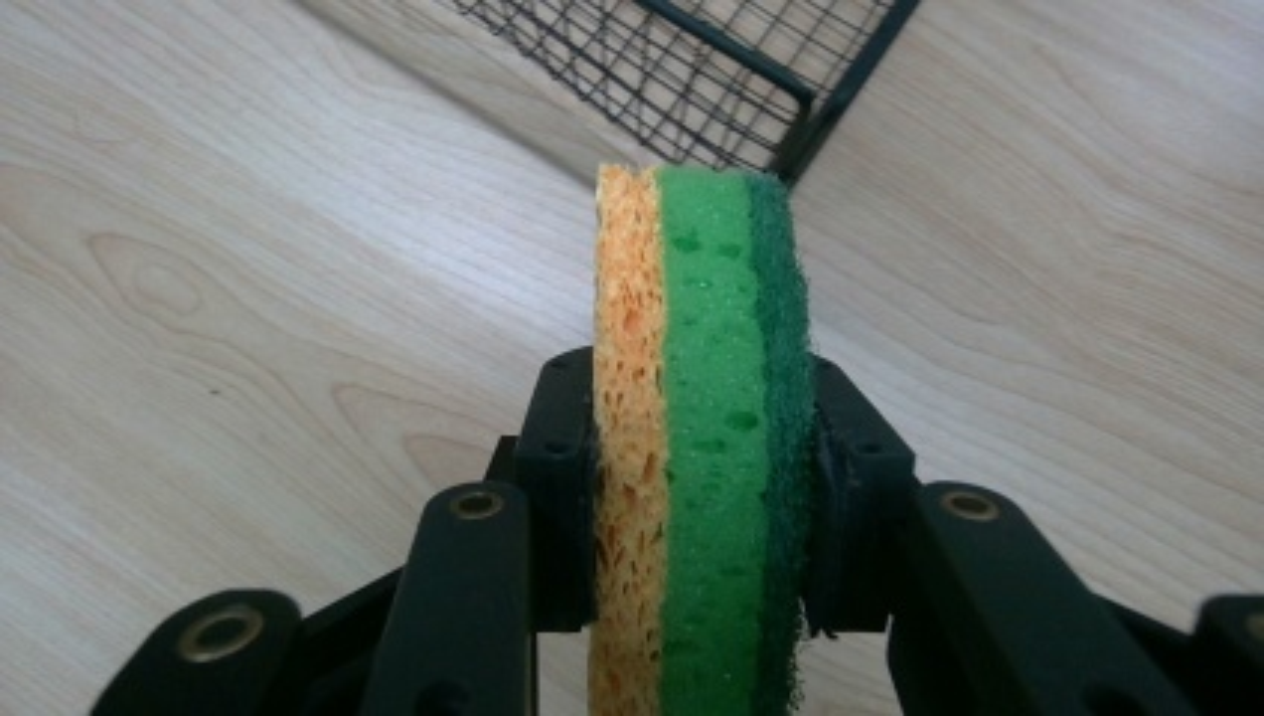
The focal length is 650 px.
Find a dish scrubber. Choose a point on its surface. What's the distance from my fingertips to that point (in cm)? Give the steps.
Where the fingertips would meet: at (682, 395), depth ≈ 11.2 cm
Dish scrubber: at (699, 347), depth ≈ 7.9 cm
Ahead = object depth - fingertip depth = 7.9 - 11.2 = -3.3 cm
Right of the fingertips ≈ -0.1 cm
Down from the fingertips ≈ -0.8 cm
Total distance = sqrt(ahead^2 + right^2 + down^2) = sqrt((-3.3)^2 + (-0.1)^2 + (-0.8)^2) = 3.4 cm
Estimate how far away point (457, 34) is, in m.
0.222
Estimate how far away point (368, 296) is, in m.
0.208
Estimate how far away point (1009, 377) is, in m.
0.202
